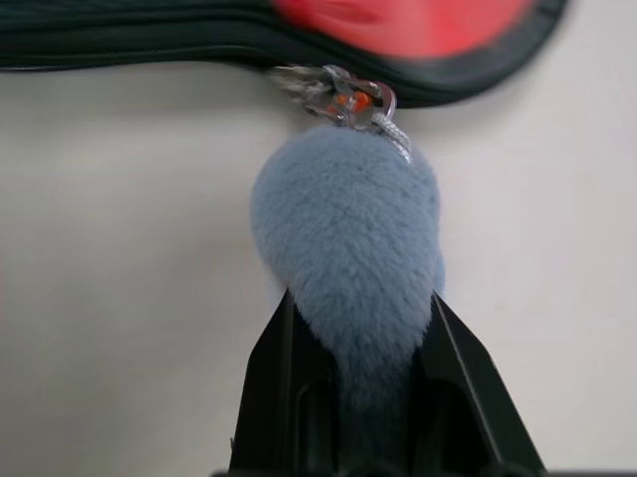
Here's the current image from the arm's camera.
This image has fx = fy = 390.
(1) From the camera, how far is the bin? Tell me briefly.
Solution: I don't see any bin in this image.
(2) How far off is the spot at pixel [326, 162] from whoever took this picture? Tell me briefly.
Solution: Somewhere near 0.074 m.
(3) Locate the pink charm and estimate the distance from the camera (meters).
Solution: I don't see the pink charm anywhere in the frame.
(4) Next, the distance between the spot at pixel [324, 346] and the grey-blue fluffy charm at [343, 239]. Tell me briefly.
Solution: 0.018 m or so.
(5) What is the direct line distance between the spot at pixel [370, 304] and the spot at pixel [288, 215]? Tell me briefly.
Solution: Looks like 0.022 m.
